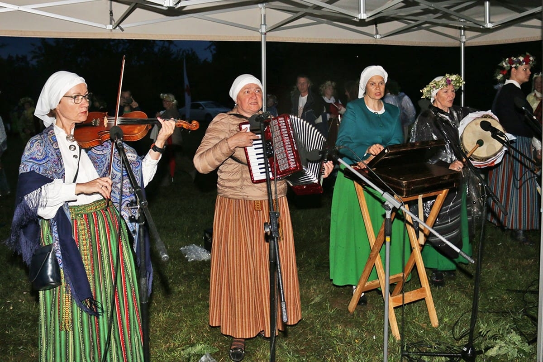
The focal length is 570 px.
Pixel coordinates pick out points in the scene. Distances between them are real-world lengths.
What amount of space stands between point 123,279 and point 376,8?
16.4 feet

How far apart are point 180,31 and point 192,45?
65.3 ft

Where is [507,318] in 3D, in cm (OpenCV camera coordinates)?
(193, 113, 467)

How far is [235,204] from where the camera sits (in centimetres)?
410

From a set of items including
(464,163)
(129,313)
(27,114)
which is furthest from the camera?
(27,114)

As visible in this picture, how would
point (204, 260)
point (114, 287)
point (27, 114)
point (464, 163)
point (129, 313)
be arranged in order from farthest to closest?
point (27, 114) → point (204, 260) → point (464, 163) → point (129, 313) → point (114, 287)

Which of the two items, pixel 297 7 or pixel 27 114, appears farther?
pixel 27 114

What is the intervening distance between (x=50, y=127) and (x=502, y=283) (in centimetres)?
435

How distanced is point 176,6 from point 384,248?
126 inches

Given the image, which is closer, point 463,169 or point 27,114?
point 463,169

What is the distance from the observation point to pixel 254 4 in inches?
271

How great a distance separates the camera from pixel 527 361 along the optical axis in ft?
13.1

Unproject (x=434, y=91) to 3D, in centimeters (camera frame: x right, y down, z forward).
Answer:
(150, -82, 527)

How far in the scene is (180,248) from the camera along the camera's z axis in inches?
275

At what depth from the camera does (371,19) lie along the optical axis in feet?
23.2

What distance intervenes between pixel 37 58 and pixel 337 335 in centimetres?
2344

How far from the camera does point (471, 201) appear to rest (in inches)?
209

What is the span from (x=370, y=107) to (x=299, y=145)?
1275 millimetres

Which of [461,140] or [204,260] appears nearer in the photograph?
[461,140]

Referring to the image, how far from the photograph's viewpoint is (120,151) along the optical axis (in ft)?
8.84

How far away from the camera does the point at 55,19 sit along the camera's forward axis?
6.33 meters

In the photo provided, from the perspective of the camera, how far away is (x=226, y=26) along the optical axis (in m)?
7.09

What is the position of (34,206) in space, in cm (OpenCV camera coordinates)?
(-127, 14, 306)
